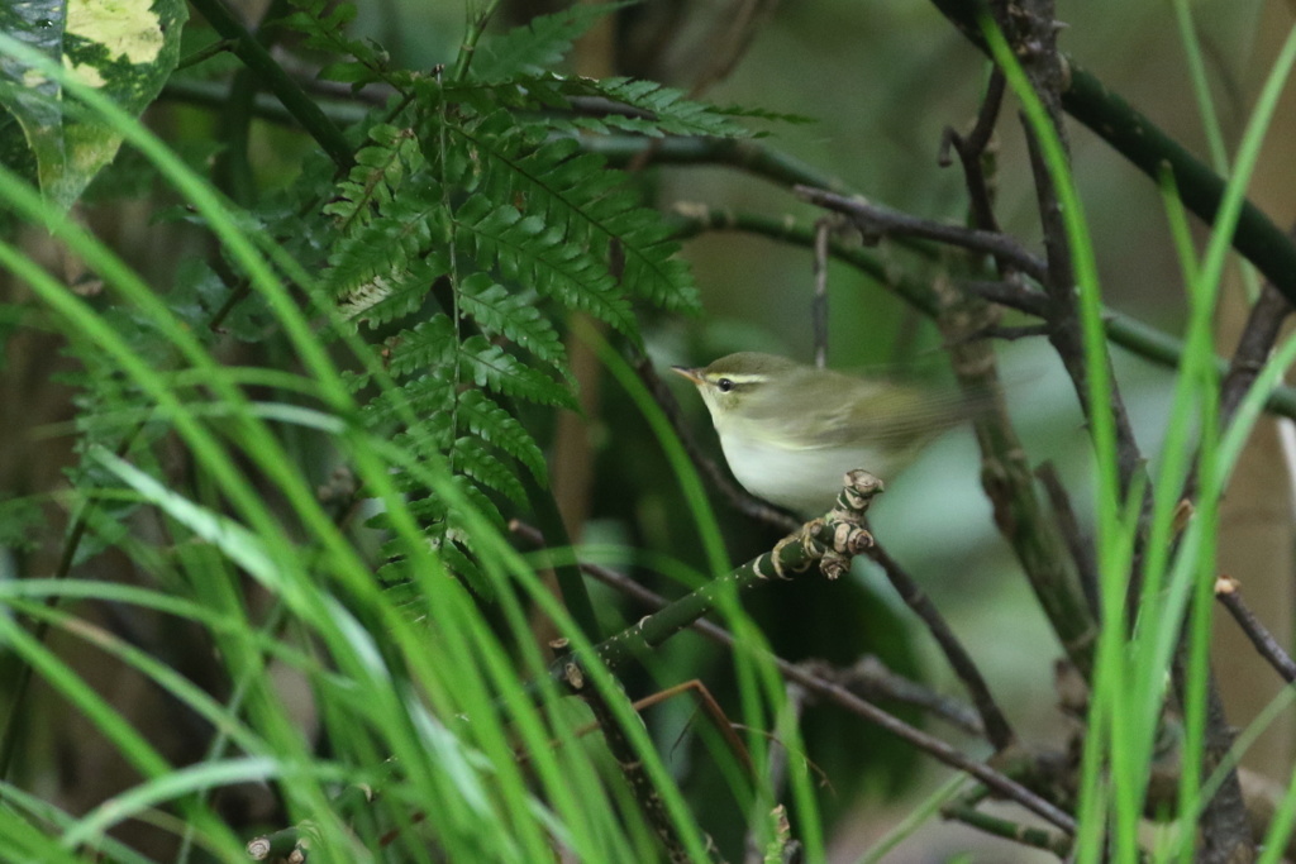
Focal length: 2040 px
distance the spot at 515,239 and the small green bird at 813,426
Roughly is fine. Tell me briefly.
About 20 centimetres.
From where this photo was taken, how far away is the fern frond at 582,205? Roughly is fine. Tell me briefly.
Somewhere near 60 centimetres.
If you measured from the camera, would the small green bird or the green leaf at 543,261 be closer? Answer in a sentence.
That would be the green leaf.
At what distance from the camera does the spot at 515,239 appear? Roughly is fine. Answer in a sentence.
The camera is 59 centimetres from the spot at 515,239.
